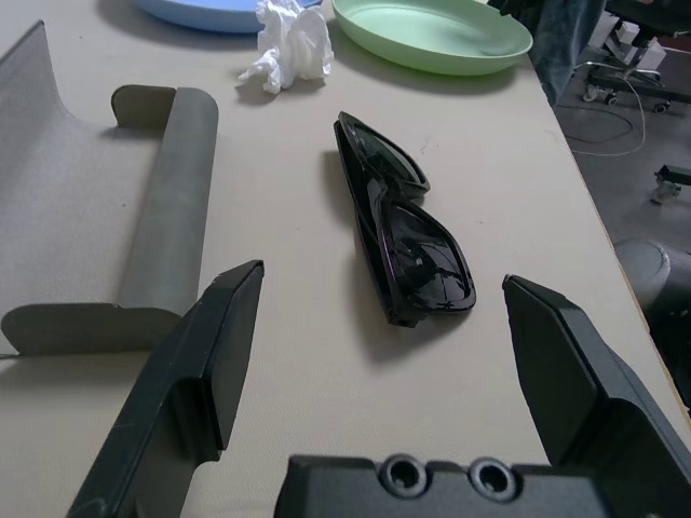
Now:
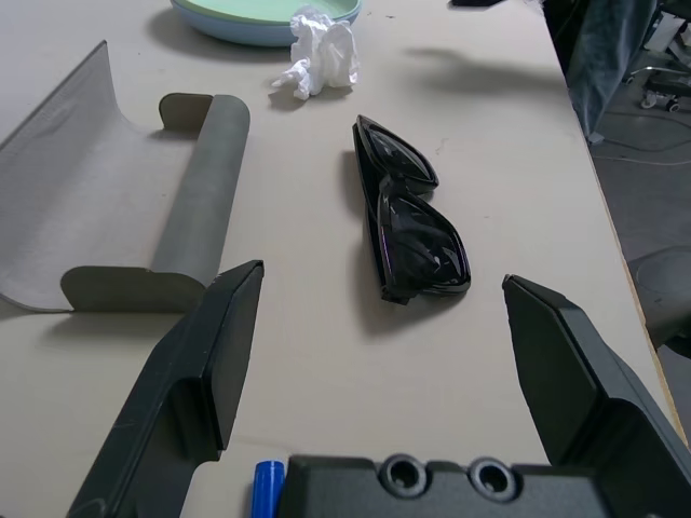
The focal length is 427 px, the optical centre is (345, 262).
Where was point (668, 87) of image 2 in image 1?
[607, 82]
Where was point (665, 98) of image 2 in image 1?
[604, 92]
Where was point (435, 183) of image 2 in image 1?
[426, 187]
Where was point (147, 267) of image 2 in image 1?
[113, 301]
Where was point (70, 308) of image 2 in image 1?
[15, 352]
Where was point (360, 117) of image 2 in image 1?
[342, 113]
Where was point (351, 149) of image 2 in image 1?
[333, 149]
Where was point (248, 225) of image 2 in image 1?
[226, 238]
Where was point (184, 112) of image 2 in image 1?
[141, 107]
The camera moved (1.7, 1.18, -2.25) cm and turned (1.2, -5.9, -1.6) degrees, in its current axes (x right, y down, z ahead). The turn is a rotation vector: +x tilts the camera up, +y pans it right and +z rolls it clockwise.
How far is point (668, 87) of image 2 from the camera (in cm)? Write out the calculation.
Match in image 1: (607, 82)
Lens distortion: small
Corrected for the turn = (607, 82) rotated by (-1.2, 5.9, 1.6) degrees = (674, 88)
Shift in x = 674 - 668 = 6 px, too small to triangulate
Estimated depth: about 217.4 cm
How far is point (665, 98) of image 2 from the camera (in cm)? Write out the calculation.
Match in image 1: (604, 92)
Lens distortion: small
Corrected for the turn = (604, 92) rotated by (-1.2, 5.9, 1.6) degrees = (671, 99)
Shift in x = 671 - 665 = 6 px, too small to triangulate
Estimated depth: about 223.3 cm
